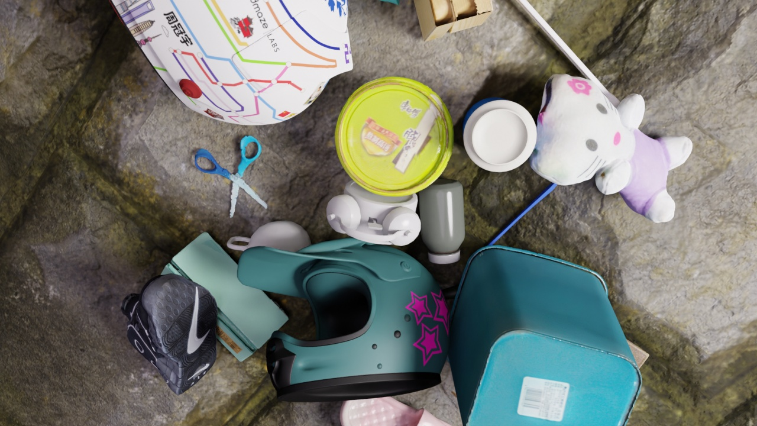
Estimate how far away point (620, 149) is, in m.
0.612
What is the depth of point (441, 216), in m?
0.707
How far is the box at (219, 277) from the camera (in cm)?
83.2
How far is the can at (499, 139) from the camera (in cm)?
65.7
